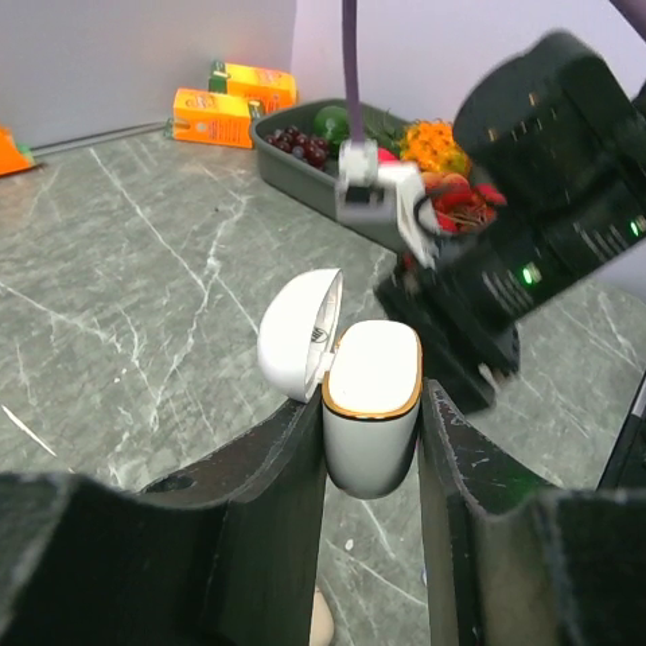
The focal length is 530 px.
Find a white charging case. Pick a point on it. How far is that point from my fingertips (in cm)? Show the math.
Where the fingertips would meet: pixel (376, 389), depth: about 14.9 cm
White charging case: pixel (370, 373), depth: about 12.2 cm
Ahead = object depth - fingertip depth = 12.2 - 14.9 = -2.7 cm
Right of the fingertips: about 0.0 cm
Down from the fingertips: about -0.7 cm
Distance = sqrt(ahead^2 + right^2 + down^2) = sqrt((-2.7)^2 + 0.0^2 + (-0.7)^2) = 2.8 cm
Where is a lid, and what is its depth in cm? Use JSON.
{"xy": [299, 322], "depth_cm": 11.6}
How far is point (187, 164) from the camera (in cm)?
68.8
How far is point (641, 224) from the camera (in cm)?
26.8
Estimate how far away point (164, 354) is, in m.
0.450
